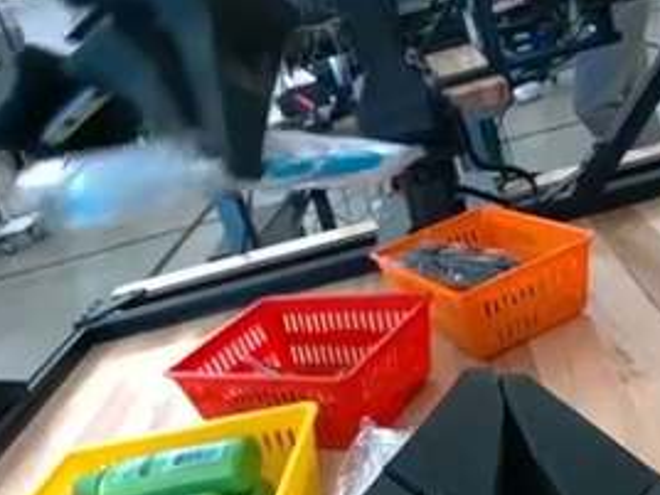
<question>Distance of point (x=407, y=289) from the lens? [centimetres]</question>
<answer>57.2</answer>
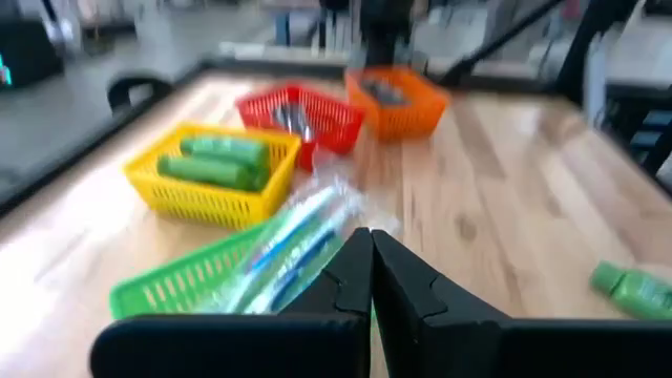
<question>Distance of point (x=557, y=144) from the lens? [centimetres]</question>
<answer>50.2</answer>
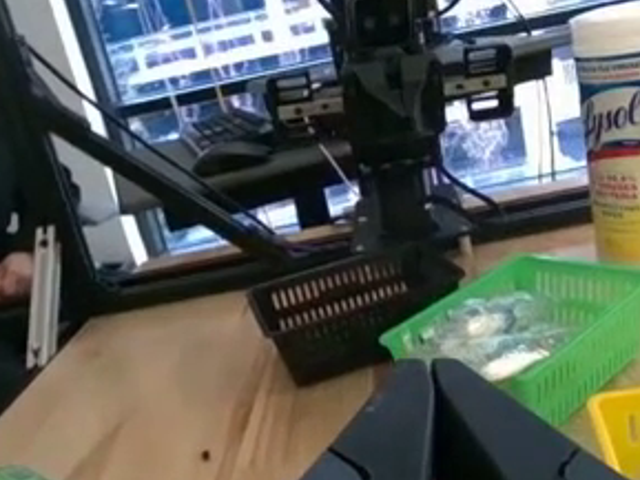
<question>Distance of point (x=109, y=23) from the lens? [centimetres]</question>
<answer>351.1</answer>
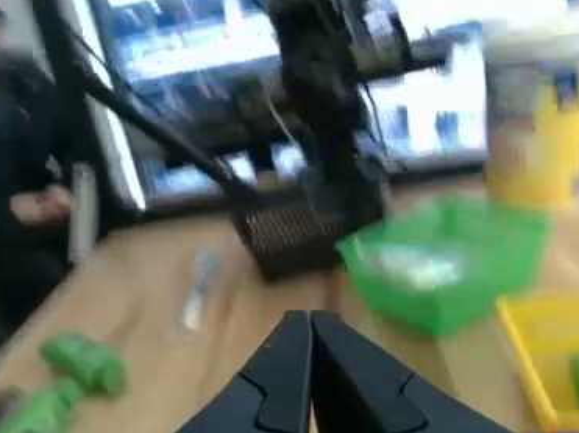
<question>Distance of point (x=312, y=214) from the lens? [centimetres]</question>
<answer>61.5</answer>
